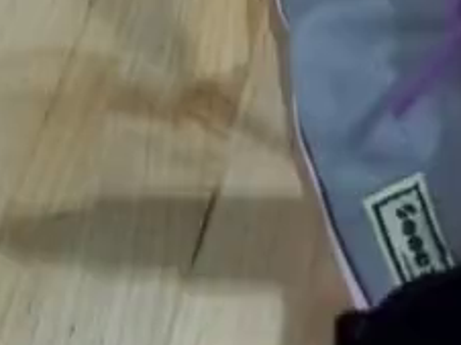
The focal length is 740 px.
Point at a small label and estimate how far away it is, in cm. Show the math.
Pixel: (400, 213)
Edge pixels: (377, 241), (435, 220)
Span in the image = √((435 − 377)² + (241 − 220)²) = 62 px
True span ≈ 1.7 cm
Depth = focal length × true span ÷ span in the image = 740 × 1.7 ÷ 62 = 20.3 cm
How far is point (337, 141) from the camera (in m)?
0.207
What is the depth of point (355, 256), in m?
0.206
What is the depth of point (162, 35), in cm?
27.7
